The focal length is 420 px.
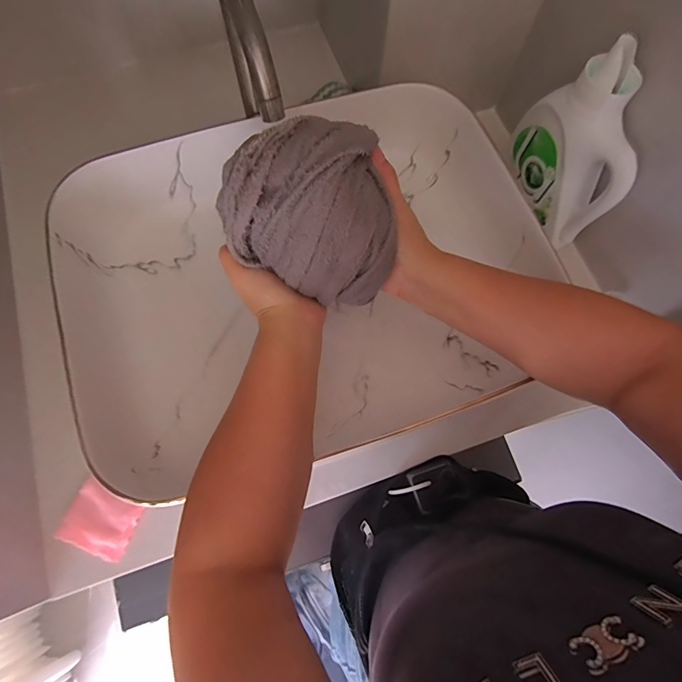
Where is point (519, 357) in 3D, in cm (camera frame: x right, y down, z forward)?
(16.2, 1.5, 38.0)

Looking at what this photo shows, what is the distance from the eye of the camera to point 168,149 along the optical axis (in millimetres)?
499

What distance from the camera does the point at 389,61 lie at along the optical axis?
0.546m

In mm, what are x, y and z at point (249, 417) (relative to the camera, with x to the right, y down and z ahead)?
(-72, 60, 327)

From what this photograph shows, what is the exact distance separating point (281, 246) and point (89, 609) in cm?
149.5

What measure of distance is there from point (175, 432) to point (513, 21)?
0.692m

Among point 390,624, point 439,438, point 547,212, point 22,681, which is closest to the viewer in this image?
point 390,624

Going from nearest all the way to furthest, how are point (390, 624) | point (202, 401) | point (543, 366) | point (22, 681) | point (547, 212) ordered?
1. point (390, 624)
2. point (543, 366)
3. point (202, 401)
4. point (547, 212)
5. point (22, 681)

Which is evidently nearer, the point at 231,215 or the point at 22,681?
the point at 231,215

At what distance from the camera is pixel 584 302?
35.7 centimetres

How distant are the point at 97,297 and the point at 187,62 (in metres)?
0.463

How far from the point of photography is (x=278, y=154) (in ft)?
1.050

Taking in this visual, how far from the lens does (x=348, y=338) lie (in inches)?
20.87

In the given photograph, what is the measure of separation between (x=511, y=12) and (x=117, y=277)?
24.41 inches

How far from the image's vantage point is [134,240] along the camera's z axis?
52.5 centimetres

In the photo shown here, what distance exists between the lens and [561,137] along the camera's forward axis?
18.62 inches

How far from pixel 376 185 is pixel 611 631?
321mm

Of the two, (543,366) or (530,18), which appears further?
(530,18)

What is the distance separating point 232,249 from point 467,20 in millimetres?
482

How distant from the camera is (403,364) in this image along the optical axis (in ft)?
1.669

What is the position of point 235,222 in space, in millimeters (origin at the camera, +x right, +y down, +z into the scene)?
(-83, -93, 329)

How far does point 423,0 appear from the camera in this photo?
0.509 metres
